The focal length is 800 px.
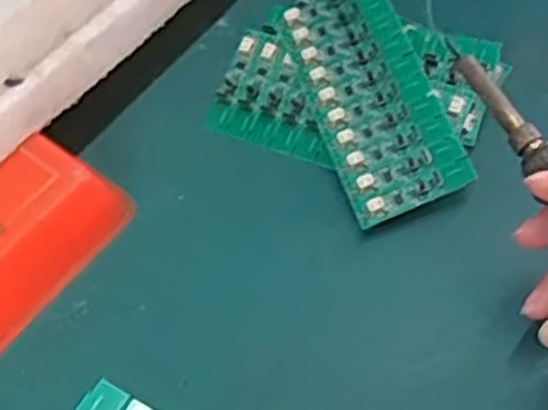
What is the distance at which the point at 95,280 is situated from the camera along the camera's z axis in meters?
0.423

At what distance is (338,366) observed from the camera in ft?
1.261

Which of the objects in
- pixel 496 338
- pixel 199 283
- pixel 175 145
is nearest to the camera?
pixel 496 338

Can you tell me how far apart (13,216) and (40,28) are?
91 millimetres

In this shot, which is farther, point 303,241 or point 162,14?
point 162,14

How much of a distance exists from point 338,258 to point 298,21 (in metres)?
0.138

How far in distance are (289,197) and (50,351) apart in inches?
5.62

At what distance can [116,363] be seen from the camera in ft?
1.313

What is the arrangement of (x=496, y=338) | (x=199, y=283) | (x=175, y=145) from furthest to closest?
(x=175, y=145) > (x=199, y=283) > (x=496, y=338)

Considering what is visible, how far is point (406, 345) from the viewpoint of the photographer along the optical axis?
1.250 feet

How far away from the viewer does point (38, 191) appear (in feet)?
1.345

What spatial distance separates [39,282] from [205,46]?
17.6cm

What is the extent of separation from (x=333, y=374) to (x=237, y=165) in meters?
0.130

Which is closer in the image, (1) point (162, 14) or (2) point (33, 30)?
(2) point (33, 30)

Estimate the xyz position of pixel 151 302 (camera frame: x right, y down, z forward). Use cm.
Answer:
(-6.1, 5.0, 41.2)

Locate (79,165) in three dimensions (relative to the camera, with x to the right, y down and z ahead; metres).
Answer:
(-0.096, -0.019, 0.416)

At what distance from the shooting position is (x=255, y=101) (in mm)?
452

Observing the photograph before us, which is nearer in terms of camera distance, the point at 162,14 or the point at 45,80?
the point at 45,80

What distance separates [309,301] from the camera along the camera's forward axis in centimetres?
40.2

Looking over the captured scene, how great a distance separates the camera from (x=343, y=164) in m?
0.414

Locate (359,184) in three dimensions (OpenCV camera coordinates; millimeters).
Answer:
(44, -11, 406)

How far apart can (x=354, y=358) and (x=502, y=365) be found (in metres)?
0.071

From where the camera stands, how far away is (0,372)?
0.404 m
